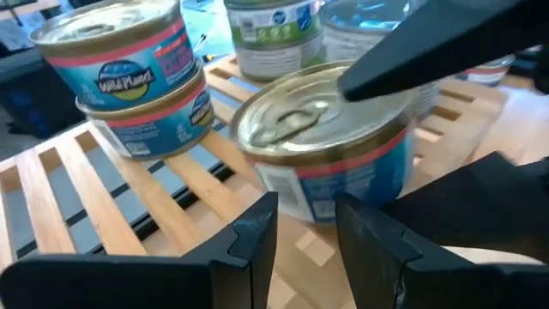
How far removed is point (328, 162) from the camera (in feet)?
0.323

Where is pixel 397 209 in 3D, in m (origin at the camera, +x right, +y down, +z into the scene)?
(0.050, 0.022, 0.116)

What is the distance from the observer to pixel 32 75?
6.570 ft

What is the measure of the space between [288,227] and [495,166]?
0.098 m

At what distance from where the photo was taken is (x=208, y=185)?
0.166 meters

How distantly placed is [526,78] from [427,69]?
60.8cm

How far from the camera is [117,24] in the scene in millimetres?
149

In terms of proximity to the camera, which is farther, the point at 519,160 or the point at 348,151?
the point at 519,160

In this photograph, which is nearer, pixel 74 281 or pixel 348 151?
pixel 74 281

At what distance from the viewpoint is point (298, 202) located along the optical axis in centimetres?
11.5

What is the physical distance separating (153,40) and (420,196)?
0.153 meters

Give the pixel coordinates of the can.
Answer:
(330, 136)

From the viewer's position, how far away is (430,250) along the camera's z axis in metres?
0.062

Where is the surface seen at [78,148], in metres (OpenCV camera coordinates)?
(-0.154, -0.007, 0.213)

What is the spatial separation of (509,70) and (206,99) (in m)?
0.590

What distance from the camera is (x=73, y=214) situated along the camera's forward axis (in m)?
0.169

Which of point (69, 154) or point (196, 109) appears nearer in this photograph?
point (196, 109)

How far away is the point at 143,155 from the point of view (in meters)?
0.185
